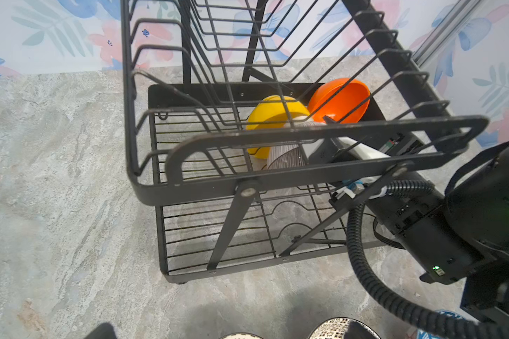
please estimate depth for the yellow bowl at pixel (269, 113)
Round it. Answer in a sentence.
=> In this image, the depth of the yellow bowl is roughly 34 cm.
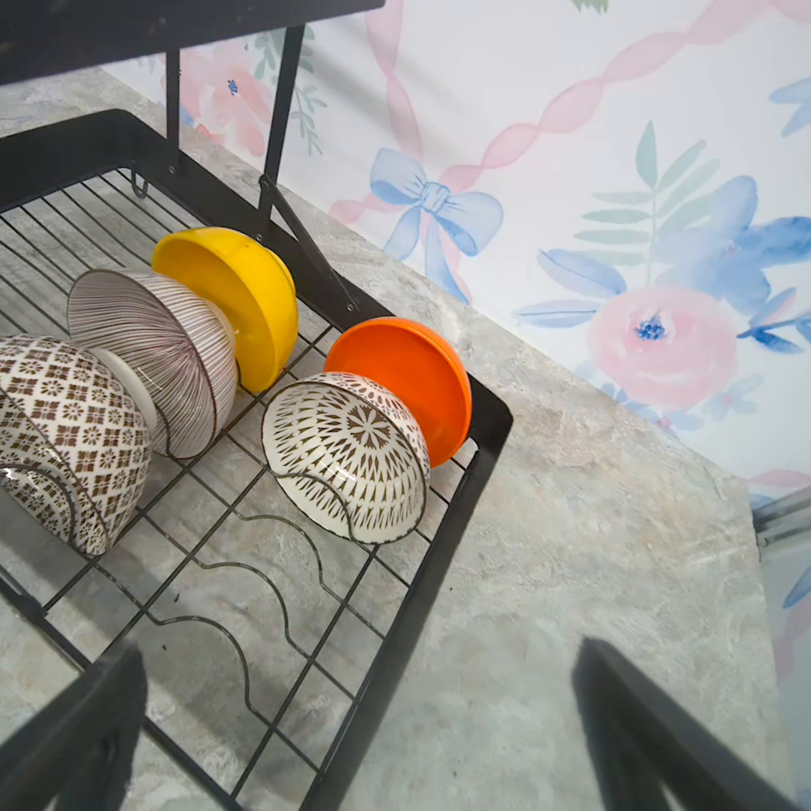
please estimate depth for the orange bowl at pixel (390, 350)
Round it. Answer in a sentence.
=> In this image, the depth of the orange bowl at pixel (390, 350) is roughly 32 cm.
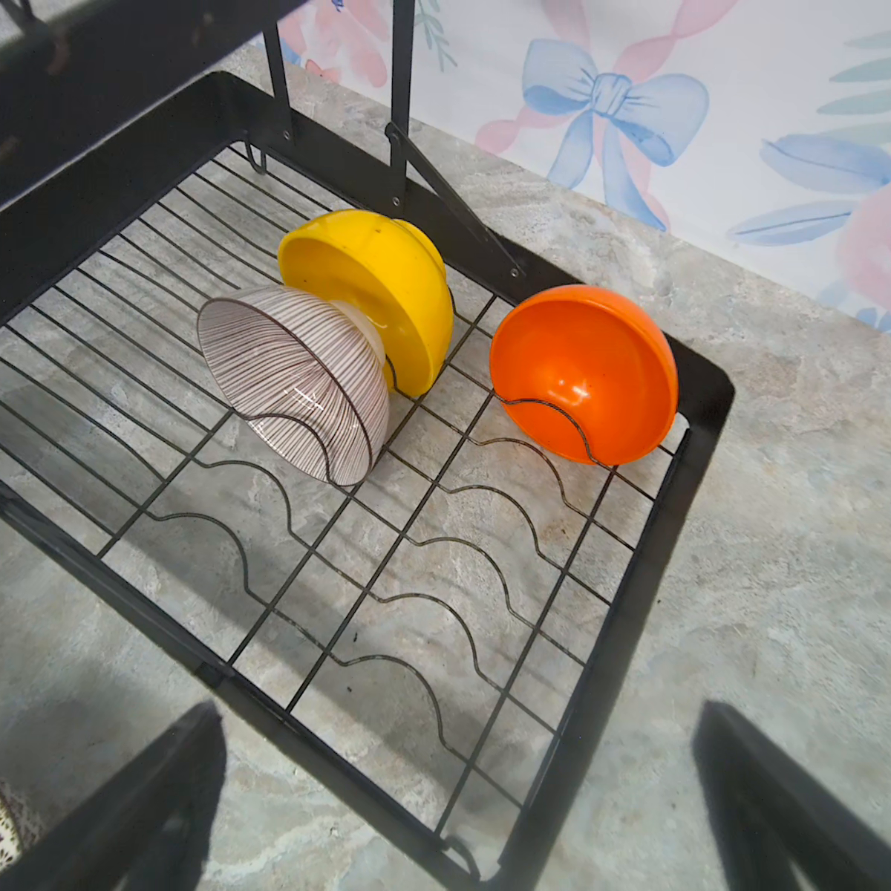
please estimate depth for the dish rack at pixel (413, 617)
Round it. Answer in a sentence.
=> In this image, the depth of the dish rack is roughly 29 cm.
